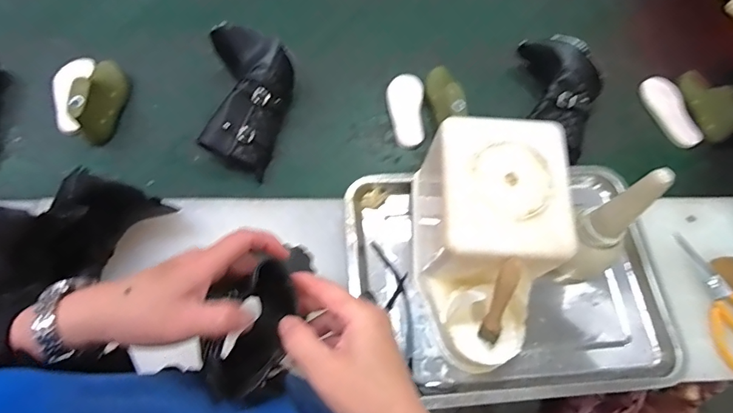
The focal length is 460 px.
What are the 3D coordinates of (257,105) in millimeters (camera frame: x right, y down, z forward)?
(-165, -152, 691)

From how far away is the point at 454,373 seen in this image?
0.544 metres

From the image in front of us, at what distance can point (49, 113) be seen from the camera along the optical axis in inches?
27.43

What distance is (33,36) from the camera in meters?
0.766

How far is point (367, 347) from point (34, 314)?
0.211m

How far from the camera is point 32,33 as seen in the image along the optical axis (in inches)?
30.27

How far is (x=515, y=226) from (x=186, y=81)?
1.941 ft

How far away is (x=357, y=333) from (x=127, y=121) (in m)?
0.603

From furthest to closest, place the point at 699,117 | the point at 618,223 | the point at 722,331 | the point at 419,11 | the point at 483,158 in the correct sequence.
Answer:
the point at 419,11
the point at 699,117
the point at 722,331
the point at 618,223
the point at 483,158

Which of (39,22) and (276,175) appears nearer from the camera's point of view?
(276,175)

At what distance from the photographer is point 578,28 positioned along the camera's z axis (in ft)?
3.001

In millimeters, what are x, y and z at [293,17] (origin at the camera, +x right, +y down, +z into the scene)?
(-132, -342, 824)

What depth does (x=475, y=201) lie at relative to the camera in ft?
1.469

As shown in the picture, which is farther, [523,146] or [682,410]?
[682,410]

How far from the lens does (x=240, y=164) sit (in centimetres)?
67.1

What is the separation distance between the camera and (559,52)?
72.6 cm

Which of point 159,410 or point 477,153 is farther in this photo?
point 477,153

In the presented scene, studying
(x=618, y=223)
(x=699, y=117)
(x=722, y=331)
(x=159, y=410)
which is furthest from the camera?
(x=699, y=117)

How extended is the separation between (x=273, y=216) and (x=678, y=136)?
26.13 inches

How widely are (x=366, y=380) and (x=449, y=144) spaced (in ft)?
0.860

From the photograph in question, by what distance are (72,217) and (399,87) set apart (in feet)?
1.661

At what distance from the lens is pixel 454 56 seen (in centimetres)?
92.8

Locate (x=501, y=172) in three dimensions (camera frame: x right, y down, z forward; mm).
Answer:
(135, -34, 456)
